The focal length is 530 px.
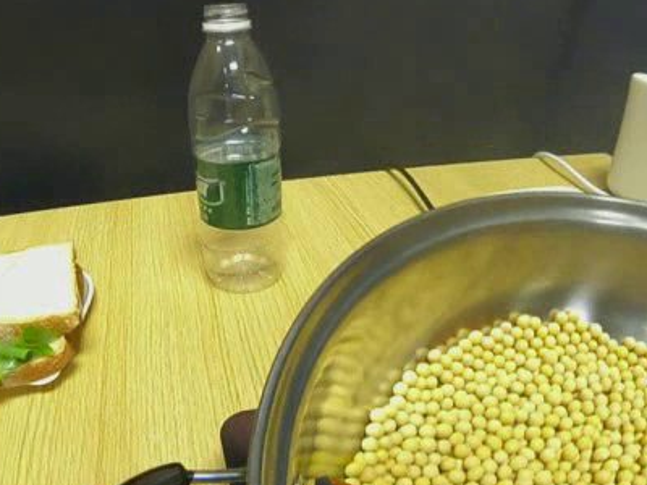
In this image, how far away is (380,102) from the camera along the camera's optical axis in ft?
1.907

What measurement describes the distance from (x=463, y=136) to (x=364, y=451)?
1.782ft

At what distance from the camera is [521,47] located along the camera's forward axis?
54.9 centimetres

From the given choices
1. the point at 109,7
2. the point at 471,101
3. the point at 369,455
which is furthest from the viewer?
the point at 471,101

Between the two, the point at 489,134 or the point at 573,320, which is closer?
the point at 573,320

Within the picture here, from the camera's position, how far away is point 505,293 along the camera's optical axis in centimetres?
21.2

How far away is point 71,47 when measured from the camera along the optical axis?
448 millimetres

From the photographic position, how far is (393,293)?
17.4 cm

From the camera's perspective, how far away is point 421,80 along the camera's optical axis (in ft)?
1.882

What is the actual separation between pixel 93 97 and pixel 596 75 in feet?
2.021

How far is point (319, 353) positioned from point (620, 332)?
0.159m

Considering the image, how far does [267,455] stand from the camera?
10.7 cm

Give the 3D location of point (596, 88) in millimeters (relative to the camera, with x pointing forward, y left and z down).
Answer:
(580, -371, -222)

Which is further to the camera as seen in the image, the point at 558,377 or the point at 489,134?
the point at 489,134

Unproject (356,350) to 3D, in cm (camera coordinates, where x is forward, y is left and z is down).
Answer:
(16.9, -1.2, 4.1)

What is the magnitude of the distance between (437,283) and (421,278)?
0.012 meters

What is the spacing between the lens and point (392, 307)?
17.8cm

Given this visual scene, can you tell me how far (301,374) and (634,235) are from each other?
169mm

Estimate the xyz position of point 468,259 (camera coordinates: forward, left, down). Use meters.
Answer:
(0.195, -0.057, 0.007)

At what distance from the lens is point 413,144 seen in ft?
2.054

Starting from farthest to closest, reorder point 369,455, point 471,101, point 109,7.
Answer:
point 471,101, point 109,7, point 369,455

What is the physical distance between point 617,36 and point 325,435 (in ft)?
2.107

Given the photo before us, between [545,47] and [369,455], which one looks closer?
[369,455]
